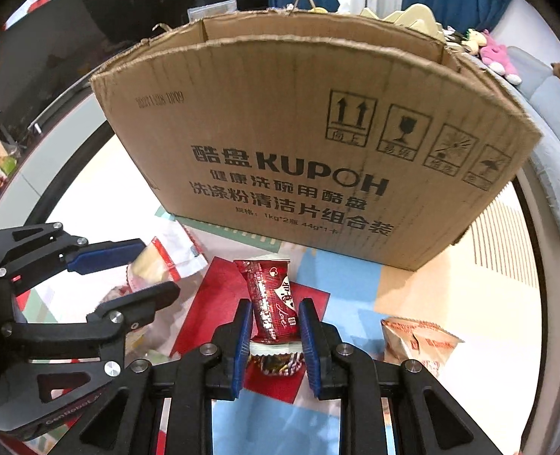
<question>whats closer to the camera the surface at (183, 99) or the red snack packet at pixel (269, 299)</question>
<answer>The surface at (183, 99).</answer>
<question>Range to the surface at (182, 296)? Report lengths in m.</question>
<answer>Approximately 0.168 m.</answer>
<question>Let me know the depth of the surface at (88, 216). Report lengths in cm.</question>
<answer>Approximately 22.3 cm.</answer>
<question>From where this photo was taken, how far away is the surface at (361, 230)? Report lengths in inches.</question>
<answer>Approximately 5.5 in.</answer>
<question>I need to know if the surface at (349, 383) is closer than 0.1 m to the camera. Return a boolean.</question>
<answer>True</answer>
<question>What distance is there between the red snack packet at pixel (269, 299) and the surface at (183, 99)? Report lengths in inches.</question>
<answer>Approximately 4.2 in.</answer>
